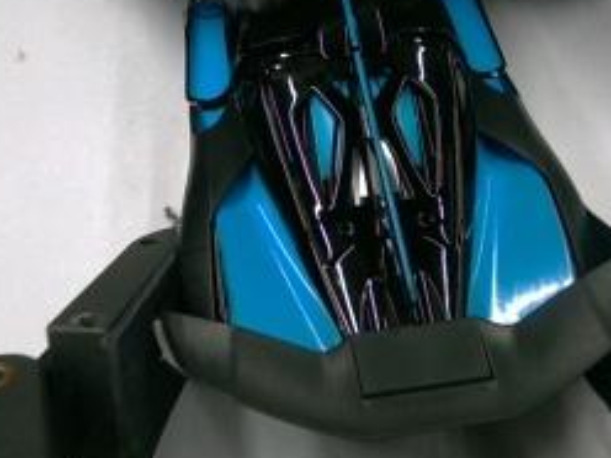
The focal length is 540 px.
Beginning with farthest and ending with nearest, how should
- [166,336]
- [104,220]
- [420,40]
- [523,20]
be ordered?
[523,20], [104,220], [420,40], [166,336]

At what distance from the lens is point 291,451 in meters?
0.09

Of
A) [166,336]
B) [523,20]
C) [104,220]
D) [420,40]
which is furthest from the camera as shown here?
[523,20]

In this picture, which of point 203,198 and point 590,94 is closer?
point 203,198

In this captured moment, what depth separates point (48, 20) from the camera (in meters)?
0.15

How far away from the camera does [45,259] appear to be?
0.11 meters

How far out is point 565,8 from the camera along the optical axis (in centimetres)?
14.2

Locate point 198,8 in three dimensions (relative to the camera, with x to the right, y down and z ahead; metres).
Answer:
(-0.020, -0.042, 0.102)

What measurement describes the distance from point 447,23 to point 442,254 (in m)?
0.04

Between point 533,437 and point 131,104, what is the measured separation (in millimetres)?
113

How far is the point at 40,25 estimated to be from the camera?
0.483 feet

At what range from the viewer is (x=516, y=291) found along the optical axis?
6.9 centimetres

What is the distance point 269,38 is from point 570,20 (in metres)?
0.10

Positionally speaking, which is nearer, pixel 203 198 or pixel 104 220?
pixel 203 198

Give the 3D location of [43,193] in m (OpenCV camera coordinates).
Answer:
(-0.058, -0.008, 0.121)

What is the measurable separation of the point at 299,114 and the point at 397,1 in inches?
1.22

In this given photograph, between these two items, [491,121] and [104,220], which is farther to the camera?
[104,220]

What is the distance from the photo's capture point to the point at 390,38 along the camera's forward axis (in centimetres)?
8.8

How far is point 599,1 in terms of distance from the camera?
14.3 cm

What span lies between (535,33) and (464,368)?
113 mm

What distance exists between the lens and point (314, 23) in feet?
0.30

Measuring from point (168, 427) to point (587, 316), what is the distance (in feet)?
0.23

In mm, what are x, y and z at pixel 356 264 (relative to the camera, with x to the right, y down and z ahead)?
(7, 5, 71)
